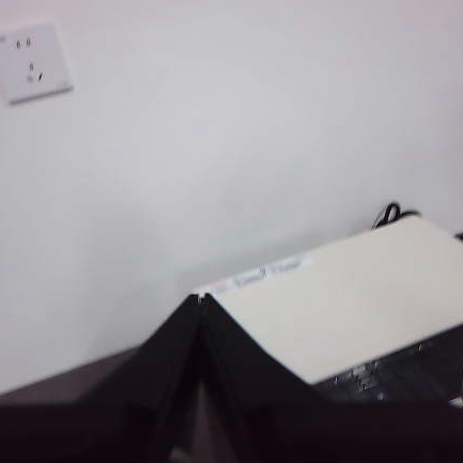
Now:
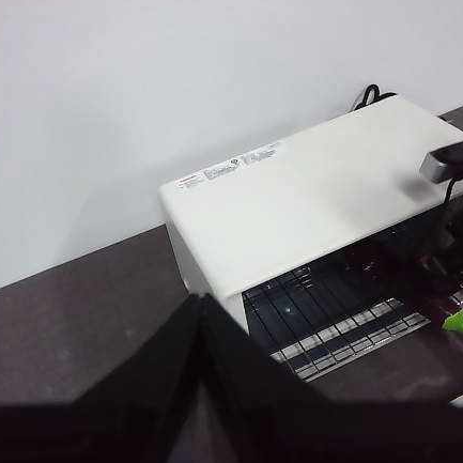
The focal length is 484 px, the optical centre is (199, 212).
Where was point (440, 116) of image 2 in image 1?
[458, 235]
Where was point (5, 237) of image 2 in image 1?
[40, 334]
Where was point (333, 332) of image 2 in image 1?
hidden
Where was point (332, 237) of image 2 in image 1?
[357, 351]
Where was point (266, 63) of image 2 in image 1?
[293, 181]
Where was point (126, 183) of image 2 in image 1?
[158, 285]
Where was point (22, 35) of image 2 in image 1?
[79, 154]
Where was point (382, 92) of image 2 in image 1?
[403, 210]
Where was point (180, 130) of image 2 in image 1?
[211, 238]
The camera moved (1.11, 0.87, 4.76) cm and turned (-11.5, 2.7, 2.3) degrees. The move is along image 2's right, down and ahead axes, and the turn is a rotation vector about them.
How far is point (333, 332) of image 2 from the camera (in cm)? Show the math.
Match in image 1: hidden, so can't triangulate
Depth ~ 60.6 cm
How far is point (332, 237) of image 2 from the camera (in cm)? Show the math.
Match in image 1: (357, 351)
Lens distortion: small
Corrected for the turn = (357, 351) rotated by (11.5, -2.7, -2.3) degrees = (330, 243)
Parallax in y = 243 - 237 = 6 px, too small to triangulate
Depth ~ 48.8 cm
